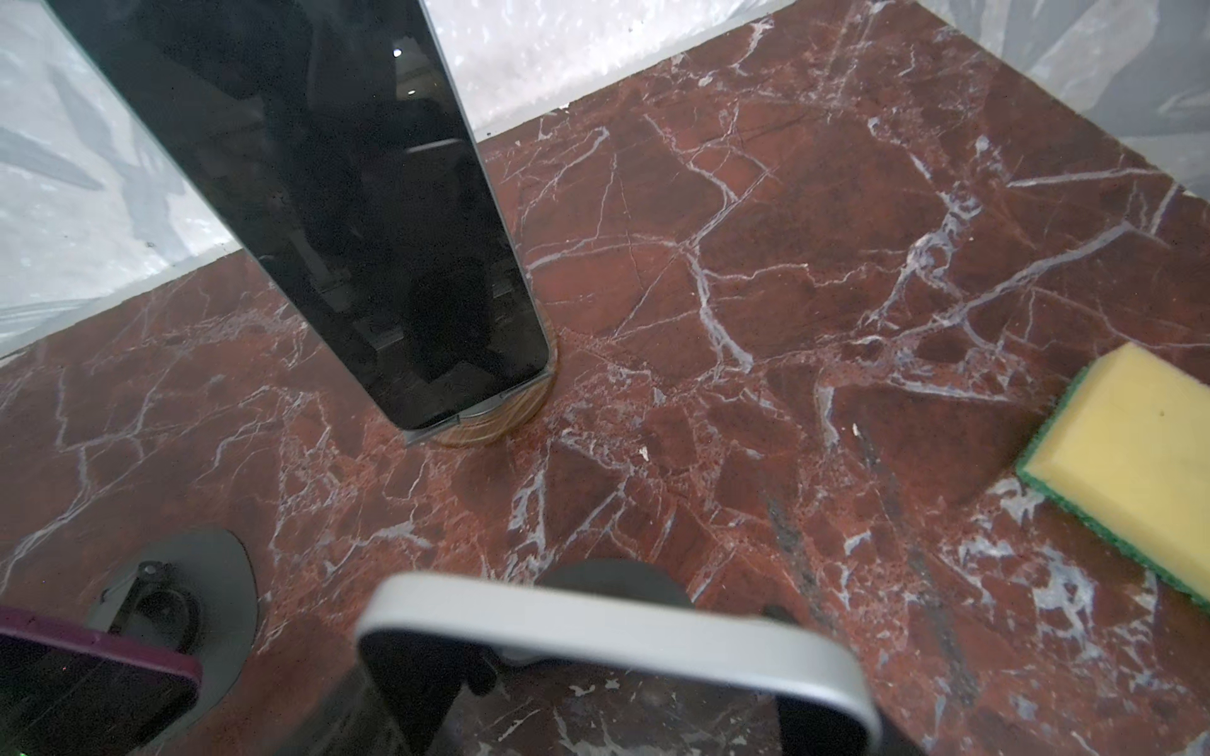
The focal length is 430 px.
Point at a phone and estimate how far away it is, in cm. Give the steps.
Location: (296, 101)
Opposite edges: (238, 236), (446, 65)
Size in pixels = sqrt((446 - 238)^2 + (236 - 65)^2) = 269 px
Physical size: about 7.2 cm
Depth = focal length * physical size / size in pixels = 430 * 7.2 / 269 = 11.5 cm
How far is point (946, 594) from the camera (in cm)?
17.8
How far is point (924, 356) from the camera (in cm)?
21.7
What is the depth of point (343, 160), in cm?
11.6
